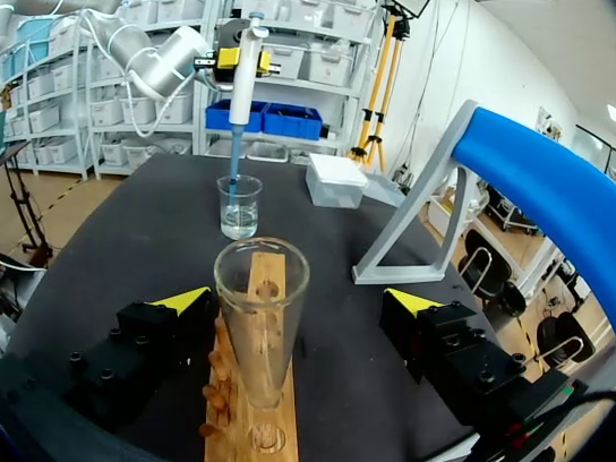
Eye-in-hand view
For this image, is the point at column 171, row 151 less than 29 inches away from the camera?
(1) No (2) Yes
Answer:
(1) No
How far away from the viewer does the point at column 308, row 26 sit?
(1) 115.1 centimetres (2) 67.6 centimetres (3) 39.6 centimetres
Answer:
(1) 115.1 centimetres
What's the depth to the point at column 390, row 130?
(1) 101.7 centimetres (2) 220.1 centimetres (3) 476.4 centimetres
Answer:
(2) 220.1 centimetres
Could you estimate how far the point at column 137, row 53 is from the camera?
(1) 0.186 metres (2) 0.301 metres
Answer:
(2) 0.301 metres
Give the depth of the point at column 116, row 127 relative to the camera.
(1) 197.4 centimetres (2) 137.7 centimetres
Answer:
(2) 137.7 centimetres
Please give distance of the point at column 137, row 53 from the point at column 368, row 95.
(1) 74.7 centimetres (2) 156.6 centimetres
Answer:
(2) 156.6 centimetres
